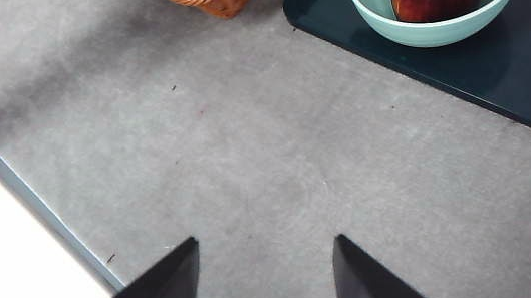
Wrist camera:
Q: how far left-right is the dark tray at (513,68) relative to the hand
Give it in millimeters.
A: 174 right
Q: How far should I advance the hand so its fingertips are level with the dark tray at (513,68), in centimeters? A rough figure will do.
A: 21
